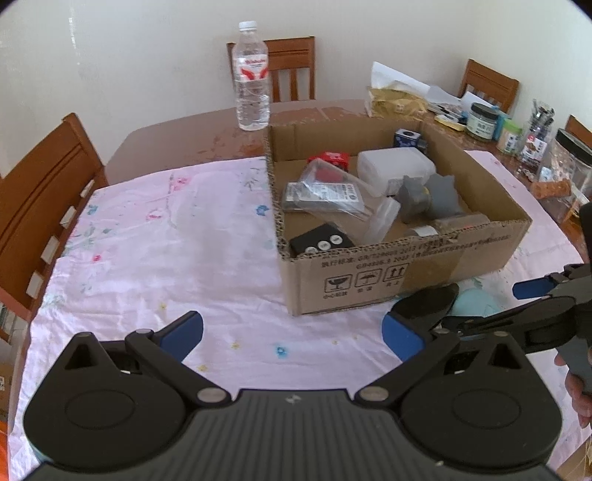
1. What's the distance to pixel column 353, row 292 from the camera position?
Approx. 21.4 centimetres
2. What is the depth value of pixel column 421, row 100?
Approx. 49.0 centimetres
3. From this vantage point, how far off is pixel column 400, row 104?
Approx. 50.1 centimetres
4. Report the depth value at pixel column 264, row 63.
Approx. 41.4 centimetres
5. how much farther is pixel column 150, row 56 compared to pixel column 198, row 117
Approx. 30.4 centimetres
